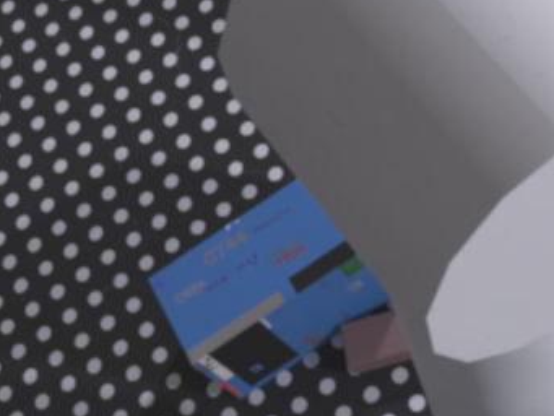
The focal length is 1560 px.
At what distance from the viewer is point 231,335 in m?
0.877

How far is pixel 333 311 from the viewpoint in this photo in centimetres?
91.0

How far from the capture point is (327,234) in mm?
878

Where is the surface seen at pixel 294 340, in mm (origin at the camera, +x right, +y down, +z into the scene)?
(11, 77, 916)

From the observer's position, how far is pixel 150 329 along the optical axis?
98.5 cm

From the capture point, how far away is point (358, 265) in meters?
0.879

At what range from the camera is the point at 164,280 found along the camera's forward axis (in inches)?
35.62

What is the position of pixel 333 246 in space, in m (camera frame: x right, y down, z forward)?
(0.032, 0.021, 0.874)

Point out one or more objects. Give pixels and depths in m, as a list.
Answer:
- box [265,291]: 0.879 m

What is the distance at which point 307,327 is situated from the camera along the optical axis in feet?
2.988

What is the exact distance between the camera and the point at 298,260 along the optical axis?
34.60 inches
